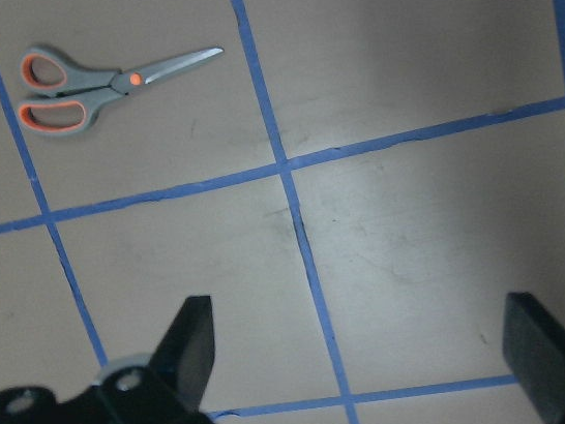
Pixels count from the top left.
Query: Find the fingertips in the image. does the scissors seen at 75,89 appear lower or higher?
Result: higher
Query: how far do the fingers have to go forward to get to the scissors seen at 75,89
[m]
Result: 0.268 m
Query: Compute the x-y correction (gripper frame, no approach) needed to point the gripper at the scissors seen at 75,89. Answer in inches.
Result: left 9.1 in / up 2.5 in
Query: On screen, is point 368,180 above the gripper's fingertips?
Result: yes
